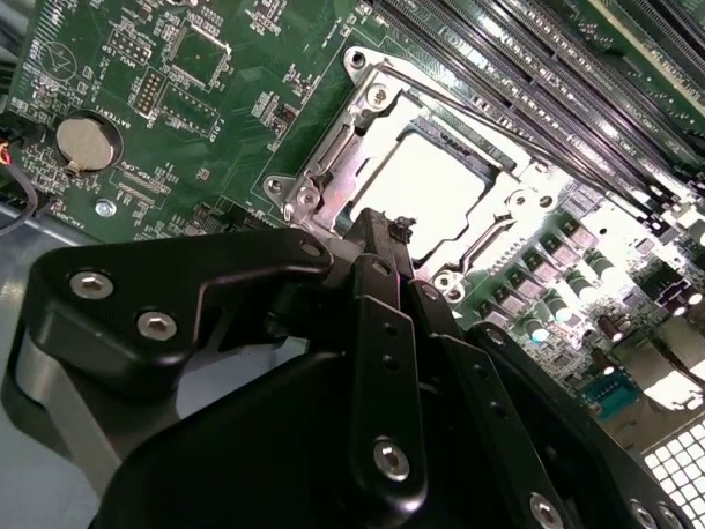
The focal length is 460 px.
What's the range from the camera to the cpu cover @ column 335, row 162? About 0.169 m.
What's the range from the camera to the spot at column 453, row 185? About 0.174 m.
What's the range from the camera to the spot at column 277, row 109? About 0.164 m.
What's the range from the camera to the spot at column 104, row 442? About 0.063 m.
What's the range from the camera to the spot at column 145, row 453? About 0.057 m.
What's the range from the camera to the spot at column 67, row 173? About 0.174 m.
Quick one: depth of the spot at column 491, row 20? Around 0.149 m.
